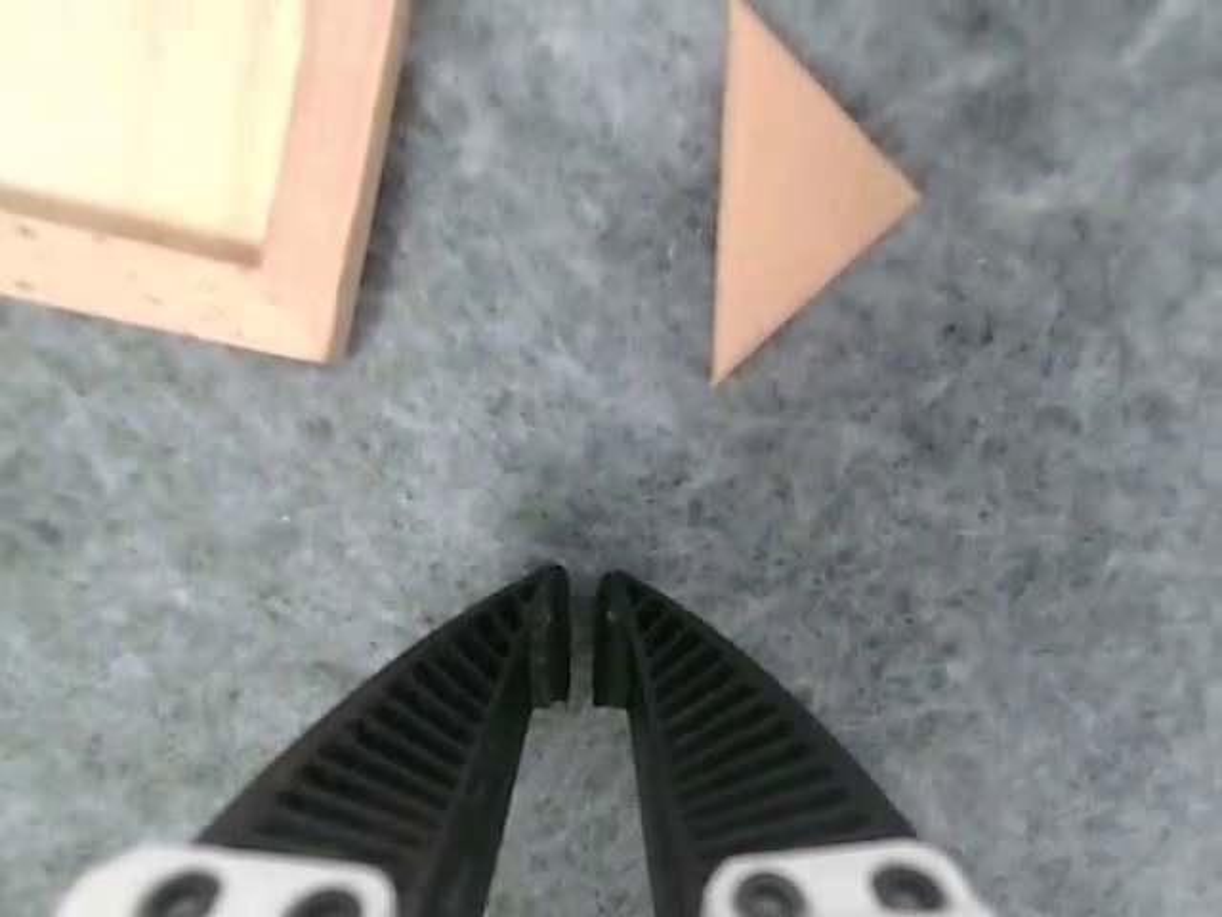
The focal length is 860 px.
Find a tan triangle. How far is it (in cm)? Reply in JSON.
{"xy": [793, 191], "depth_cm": 11.0}
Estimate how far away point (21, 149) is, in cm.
10.6
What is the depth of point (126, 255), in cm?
10.2
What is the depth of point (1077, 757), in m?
0.135
